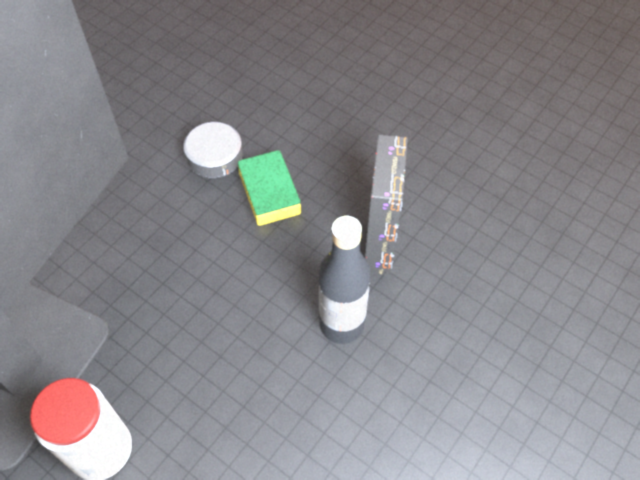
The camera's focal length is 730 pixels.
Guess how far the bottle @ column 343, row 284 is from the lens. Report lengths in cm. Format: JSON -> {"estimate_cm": 81.9}
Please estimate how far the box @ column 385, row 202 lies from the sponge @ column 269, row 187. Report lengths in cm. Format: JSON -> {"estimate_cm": 24.1}
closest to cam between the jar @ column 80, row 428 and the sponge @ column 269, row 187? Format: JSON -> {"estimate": "jar"}
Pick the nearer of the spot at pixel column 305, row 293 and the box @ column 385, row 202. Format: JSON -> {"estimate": "box @ column 385, row 202"}
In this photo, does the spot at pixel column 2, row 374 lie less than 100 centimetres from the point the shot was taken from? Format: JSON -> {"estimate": true}
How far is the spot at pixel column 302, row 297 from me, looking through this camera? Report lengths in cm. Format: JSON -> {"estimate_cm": 98.2}
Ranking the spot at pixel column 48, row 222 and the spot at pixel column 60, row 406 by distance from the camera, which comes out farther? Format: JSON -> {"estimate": "spot at pixel column 48, row 222"}
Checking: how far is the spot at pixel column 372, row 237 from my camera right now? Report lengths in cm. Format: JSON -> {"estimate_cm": 92.4}
